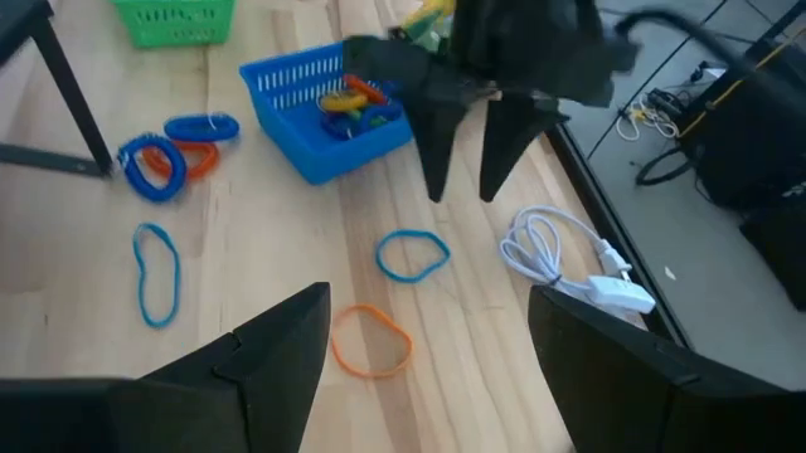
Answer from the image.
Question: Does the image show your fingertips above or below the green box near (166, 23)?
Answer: below

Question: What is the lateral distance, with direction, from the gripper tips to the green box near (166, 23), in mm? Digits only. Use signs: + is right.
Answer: -232

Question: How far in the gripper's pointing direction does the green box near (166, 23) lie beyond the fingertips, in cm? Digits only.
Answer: 33.2

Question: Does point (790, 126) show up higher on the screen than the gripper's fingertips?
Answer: yes

